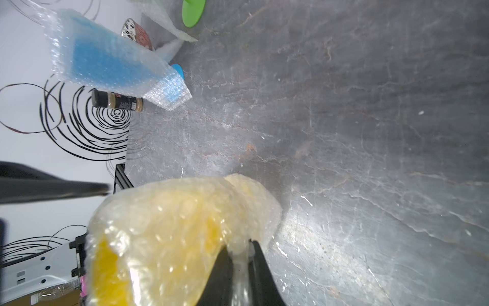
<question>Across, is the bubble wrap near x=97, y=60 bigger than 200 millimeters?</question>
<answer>no</answer>
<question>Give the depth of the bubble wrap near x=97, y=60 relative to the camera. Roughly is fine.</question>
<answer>24 centimeters</answer>
